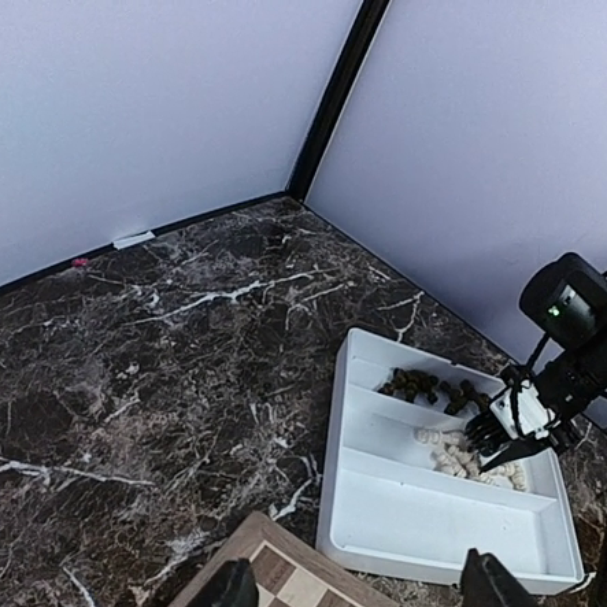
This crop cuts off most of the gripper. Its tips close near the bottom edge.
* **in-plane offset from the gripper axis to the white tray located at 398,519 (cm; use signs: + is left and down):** -4, 25
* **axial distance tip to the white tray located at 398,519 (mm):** 249
